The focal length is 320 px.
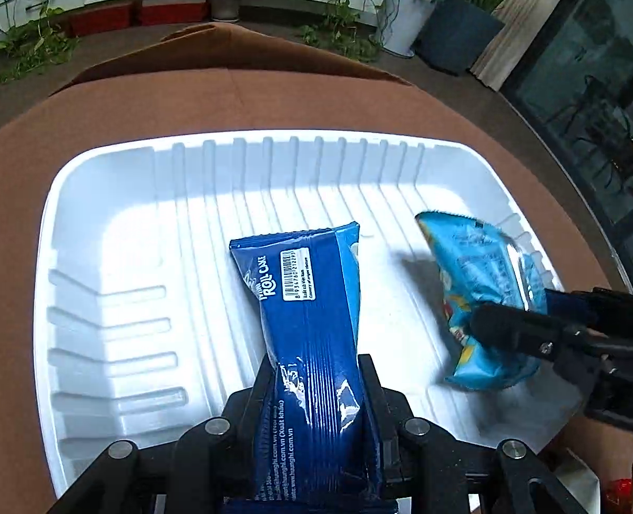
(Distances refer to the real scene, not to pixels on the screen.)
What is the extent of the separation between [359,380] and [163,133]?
22.9cm

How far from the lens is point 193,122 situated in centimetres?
23.8

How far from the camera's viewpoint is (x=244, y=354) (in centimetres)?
14.6

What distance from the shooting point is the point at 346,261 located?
13.1cm

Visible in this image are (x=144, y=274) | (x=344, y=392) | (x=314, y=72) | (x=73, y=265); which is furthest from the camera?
(x=314, y=72)

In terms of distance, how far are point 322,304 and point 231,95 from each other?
238mm

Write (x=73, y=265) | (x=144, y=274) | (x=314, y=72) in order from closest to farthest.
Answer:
(x=73, y=265) → (x=144, y=274) → (x=314, y=72)

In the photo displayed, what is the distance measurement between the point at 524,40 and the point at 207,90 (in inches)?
94.90

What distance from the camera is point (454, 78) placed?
177.3cm

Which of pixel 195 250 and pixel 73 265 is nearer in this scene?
pixel 73 265

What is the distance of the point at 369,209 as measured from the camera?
0.216 metres

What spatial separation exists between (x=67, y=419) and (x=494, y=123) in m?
2.101

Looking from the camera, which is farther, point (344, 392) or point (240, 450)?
point (344, 392)

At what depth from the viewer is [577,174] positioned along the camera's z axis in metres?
1.706

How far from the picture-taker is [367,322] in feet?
0.562

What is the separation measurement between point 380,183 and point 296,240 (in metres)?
0.117

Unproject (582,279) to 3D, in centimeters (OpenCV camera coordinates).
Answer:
(31.9, 2.0, 29.2)

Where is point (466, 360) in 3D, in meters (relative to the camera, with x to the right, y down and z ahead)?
(0.074, 0.050, 0.143)

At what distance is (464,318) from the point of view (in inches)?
5.80

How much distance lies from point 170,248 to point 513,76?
2699 millimetres

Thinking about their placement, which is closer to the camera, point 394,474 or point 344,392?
point 394,474

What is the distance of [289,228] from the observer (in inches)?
7.53

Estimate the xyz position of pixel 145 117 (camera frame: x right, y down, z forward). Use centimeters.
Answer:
(-14.2, -12.0, 22.9)
